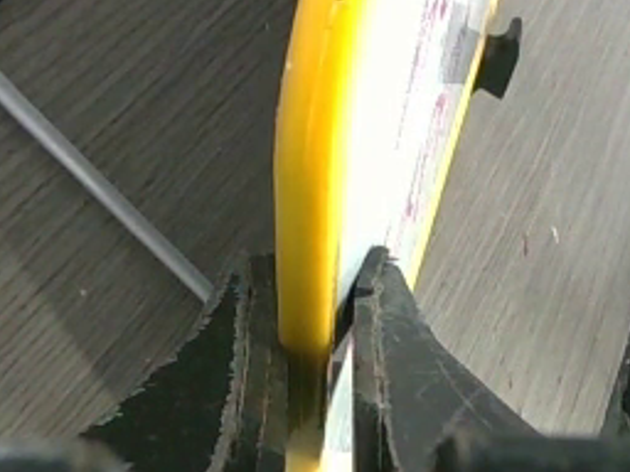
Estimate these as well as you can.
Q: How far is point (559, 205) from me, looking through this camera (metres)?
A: ~0.460 m.
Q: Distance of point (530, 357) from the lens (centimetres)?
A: ~41.7 cm.
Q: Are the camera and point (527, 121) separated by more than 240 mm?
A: Yes.
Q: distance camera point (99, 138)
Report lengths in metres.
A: ~0.232 m.
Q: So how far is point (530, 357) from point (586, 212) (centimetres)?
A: ~10.7 cm.
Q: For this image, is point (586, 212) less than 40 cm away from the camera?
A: No.
